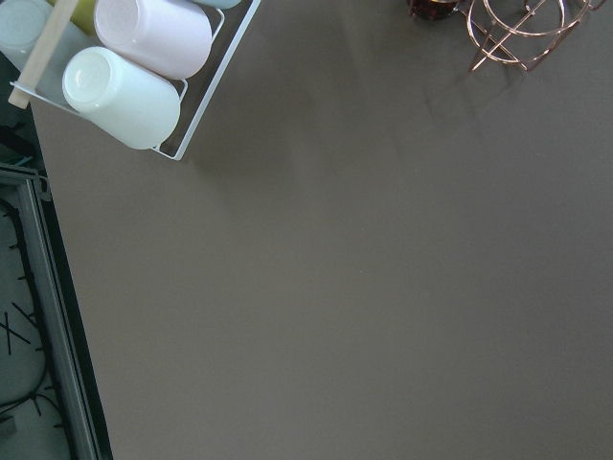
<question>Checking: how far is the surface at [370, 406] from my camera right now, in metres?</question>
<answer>0.489 m</answer>
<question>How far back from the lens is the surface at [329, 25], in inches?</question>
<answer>19.5 in</answer>
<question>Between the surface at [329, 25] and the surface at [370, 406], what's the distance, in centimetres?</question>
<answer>42.5 cm</answer>
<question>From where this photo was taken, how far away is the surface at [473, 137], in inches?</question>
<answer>18.7 in</answer>
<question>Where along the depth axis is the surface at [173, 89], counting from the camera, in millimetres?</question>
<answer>428 mm</answer>
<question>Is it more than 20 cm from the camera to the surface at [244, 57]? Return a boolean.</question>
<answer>true</answer>
